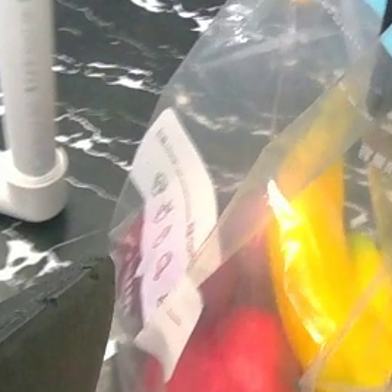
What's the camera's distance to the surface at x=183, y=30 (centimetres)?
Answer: Somewhere near 51.2 cm.
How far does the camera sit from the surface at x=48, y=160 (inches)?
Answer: I'd estimate 13.9 in.
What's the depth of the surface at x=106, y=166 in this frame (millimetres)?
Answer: Its depth is about 428 mm.
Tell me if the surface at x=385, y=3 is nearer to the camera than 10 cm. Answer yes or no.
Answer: no
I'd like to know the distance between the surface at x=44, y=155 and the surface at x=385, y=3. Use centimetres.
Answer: Somewhere around 22.7 cm.
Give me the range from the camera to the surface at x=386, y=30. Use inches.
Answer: Approximately 6.2 in.
